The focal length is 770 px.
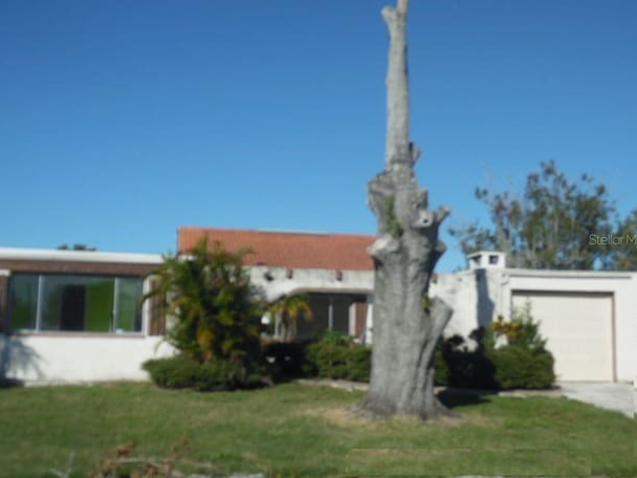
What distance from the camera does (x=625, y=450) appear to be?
33.9 ft

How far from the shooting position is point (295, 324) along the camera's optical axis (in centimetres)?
2106

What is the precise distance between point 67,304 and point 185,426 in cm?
782

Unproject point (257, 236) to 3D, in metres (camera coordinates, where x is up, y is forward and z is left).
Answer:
(0.09, 26.83, 2.14)

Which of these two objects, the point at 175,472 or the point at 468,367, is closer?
the point at 175,472

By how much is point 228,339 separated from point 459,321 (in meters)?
6.97

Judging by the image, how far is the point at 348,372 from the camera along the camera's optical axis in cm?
1722

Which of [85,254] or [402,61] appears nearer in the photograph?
[402,61]

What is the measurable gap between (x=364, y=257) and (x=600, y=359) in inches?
346

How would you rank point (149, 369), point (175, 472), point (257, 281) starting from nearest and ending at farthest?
1. point (175, 472)
2. point (149, 369)
3. point (257, 281)

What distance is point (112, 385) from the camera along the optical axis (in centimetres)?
1710

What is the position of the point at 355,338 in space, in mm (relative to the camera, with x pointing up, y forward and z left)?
(-2632, 20376, -989)

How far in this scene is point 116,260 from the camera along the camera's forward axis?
18103 mm

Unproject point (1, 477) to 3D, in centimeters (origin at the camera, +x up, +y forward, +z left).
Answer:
(-244, 783, 324)

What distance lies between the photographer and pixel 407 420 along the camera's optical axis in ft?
38.6

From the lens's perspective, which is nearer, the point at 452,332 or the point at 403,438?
the point at 403,438

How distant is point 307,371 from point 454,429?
7.04m

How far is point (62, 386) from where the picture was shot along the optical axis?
16727 millimetres

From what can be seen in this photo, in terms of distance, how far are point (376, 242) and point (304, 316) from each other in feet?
30.6

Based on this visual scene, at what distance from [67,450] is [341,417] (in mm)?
4489

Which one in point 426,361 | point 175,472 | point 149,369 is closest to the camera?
point 175,472

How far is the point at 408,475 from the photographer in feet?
28.1

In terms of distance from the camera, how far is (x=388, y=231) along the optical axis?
40.1 feet
